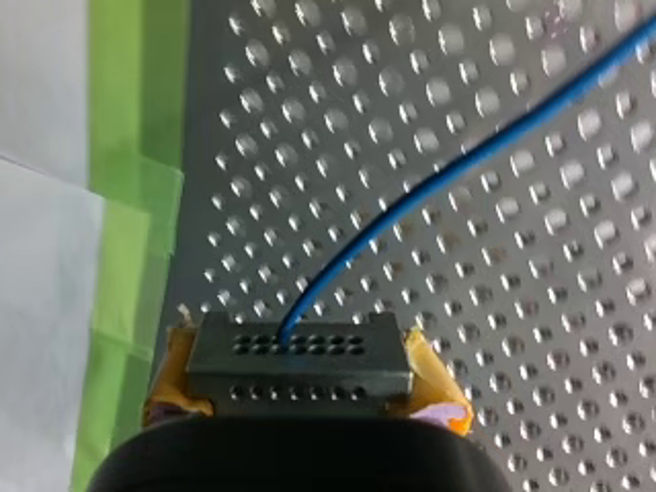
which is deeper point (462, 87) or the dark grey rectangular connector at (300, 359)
Point (462, 87)
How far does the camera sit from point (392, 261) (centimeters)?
29.1 centimeters
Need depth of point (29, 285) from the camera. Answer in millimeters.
355 millimeters
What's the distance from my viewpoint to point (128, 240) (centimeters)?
32.2 centimeters
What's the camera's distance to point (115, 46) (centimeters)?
28.7 centimeters
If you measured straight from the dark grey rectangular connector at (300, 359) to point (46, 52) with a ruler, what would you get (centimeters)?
25.2 centimeters
